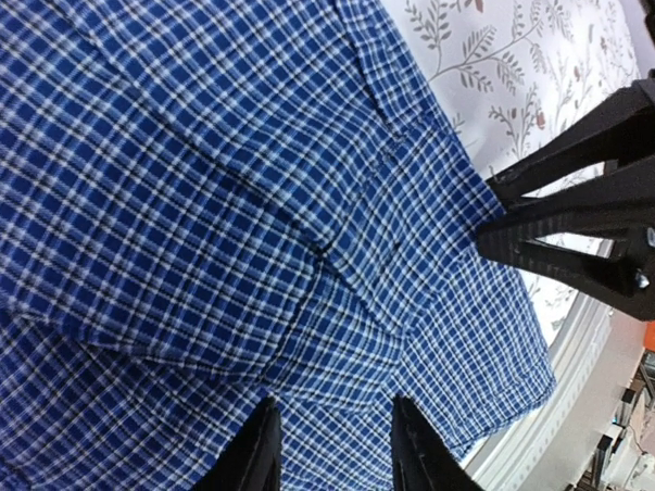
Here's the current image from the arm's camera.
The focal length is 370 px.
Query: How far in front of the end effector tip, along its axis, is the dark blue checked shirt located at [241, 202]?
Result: 0.025 m
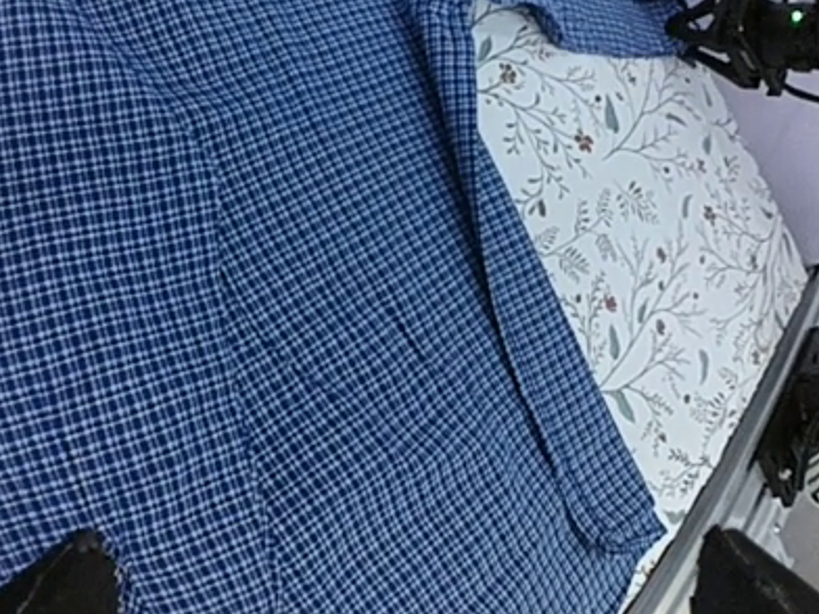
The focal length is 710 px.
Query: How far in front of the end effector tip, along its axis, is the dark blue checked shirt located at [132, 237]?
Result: 0.179 m
